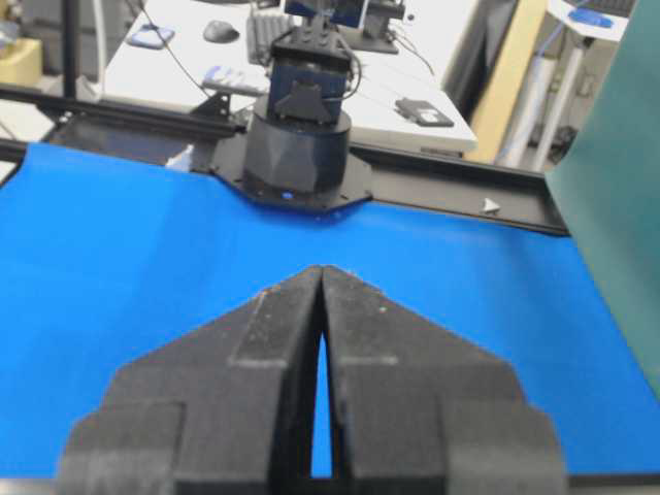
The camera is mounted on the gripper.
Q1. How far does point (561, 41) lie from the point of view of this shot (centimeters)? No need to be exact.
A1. roughly 249 cm

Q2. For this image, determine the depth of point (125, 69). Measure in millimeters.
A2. roughly 1141 mm

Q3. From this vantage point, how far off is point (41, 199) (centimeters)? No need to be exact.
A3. roughly 70 cm

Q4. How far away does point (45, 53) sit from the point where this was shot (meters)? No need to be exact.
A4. roughly 2.85 m

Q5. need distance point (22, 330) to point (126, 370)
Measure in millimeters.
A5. roughly 501 mm

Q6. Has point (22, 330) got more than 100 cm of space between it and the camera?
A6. no

